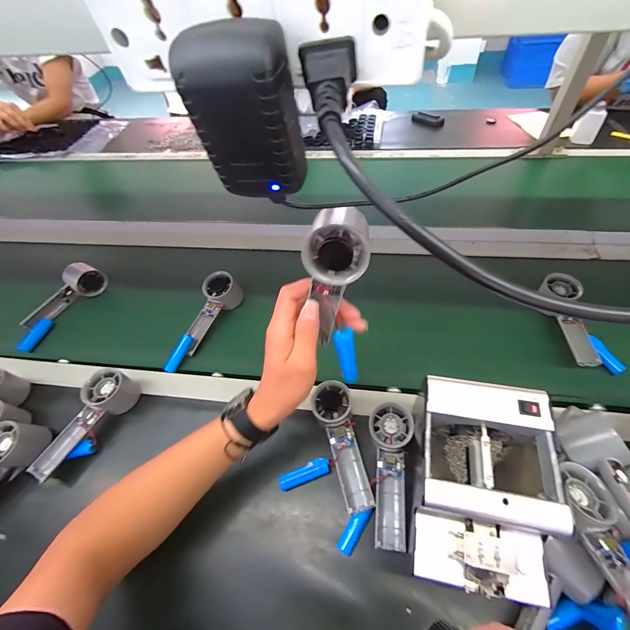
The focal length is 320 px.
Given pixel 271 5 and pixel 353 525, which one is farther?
pixel 353 525

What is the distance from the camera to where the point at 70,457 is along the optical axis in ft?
1.616

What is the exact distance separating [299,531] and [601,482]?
1.105 ft

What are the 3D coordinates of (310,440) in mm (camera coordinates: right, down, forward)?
(-3, 179, 476)

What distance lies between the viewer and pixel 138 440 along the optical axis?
523 millimetres

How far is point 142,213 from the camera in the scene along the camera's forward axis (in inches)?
58.86

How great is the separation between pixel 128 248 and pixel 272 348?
58.1 centimetres

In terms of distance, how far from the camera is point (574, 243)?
1.982 ft

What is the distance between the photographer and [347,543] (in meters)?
0.394

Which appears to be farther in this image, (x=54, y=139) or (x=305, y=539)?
(x=54, y=139)

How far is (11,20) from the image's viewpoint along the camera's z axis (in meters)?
0.772

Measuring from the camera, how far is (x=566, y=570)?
32.5 cm

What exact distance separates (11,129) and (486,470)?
5.253 feet

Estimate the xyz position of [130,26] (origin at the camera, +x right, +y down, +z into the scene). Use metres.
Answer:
(-0.093, -0.147, 0.161)

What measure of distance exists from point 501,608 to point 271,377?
35.3 cm

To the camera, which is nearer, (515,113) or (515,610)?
(515,610)

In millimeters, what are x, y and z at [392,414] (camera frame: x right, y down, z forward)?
(107, 132, 431)

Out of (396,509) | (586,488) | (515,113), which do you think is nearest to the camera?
(586,488)

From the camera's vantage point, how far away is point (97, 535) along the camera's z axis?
343 millimetres

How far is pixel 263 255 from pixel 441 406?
21.36 inches

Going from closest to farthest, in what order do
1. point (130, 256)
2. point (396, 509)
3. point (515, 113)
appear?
point (396, 509), point (130, 256), point (515, 113)

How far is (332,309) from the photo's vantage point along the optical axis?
32.8 centimetres

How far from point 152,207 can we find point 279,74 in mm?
1588
